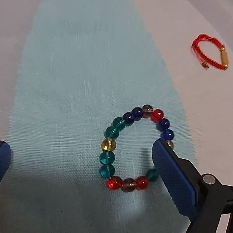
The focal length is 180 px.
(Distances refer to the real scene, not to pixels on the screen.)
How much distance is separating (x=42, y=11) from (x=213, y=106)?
0.234 metres

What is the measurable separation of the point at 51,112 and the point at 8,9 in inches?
7.04

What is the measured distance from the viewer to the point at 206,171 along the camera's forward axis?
0.462ft

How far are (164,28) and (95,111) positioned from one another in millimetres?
162

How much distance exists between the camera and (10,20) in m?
0.176

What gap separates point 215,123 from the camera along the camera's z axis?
165 mm

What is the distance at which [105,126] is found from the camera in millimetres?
140

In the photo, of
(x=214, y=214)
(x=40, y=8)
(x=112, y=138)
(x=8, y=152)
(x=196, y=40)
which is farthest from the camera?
(x=196, y=40)

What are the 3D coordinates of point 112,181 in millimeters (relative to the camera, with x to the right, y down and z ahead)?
(-2, 43, 117)

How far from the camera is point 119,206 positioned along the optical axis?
0.379 ft

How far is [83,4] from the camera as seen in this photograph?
219 millimetres

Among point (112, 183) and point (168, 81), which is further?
point (168, 81)

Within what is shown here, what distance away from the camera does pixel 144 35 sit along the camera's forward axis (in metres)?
0.206

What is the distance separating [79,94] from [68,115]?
0.022m

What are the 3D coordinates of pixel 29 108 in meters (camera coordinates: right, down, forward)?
(-0.067, -0.005, 0.132)

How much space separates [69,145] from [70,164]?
14 millimetres

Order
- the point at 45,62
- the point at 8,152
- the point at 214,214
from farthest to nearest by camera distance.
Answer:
the point at 45,62
the point at 8,152
the point at 214,214

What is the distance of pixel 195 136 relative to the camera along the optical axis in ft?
0.503

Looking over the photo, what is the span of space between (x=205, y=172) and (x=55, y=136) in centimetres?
12.7

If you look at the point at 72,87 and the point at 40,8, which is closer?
the point at 72,87

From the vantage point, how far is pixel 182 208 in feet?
0.254

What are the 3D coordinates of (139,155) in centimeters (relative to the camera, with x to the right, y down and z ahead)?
(1.8, 2.9, 13.5)

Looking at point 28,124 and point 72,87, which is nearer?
point 28,124
